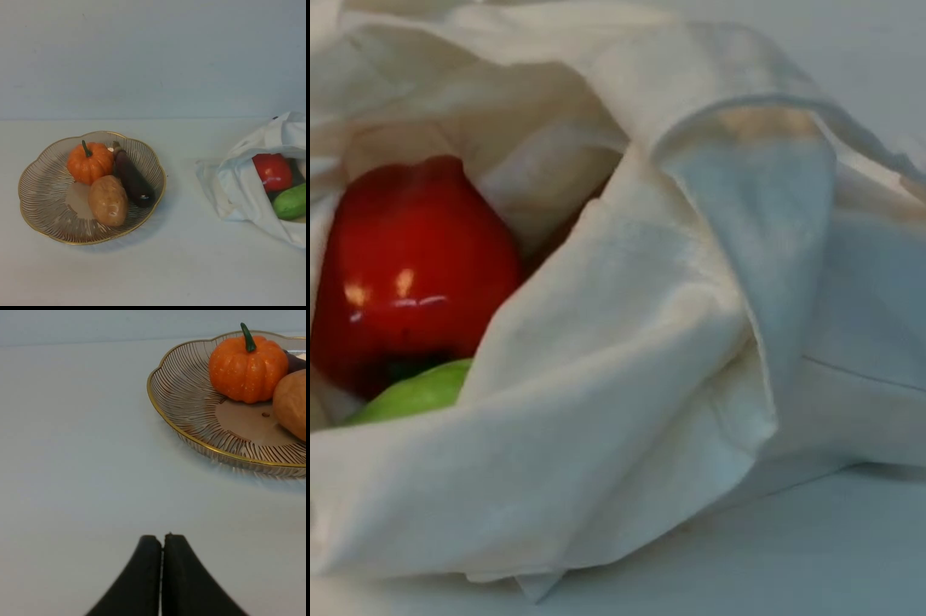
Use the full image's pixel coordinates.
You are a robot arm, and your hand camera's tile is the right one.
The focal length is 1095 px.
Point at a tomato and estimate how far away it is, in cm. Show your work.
Position in the image: (412, 270)
Edges: (316, 306), (507, 229)
Apparent size = √((507 − 316)² + (306 − 229)²) = 206 px
Real size ≈ 5.5 cm
Depth = focal length × real size / apparent size = 1095 × 5.5 / 206 = 29.2 cm
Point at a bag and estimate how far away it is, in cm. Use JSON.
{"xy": [666, 341], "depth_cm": 23.6}
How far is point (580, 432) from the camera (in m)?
0.24
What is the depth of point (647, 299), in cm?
24.4
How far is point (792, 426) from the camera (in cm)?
30.6
